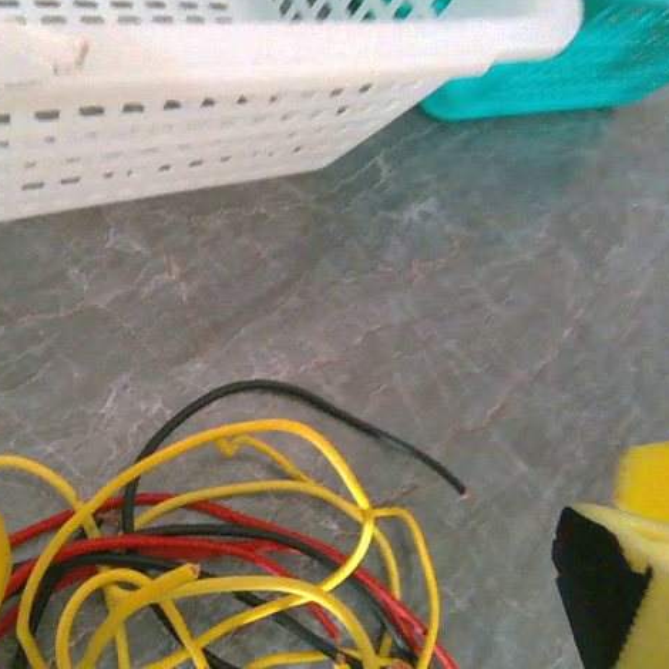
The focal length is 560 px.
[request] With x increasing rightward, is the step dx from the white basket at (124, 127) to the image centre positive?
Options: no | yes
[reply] yes
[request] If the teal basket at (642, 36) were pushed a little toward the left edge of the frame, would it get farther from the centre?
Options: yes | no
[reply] no
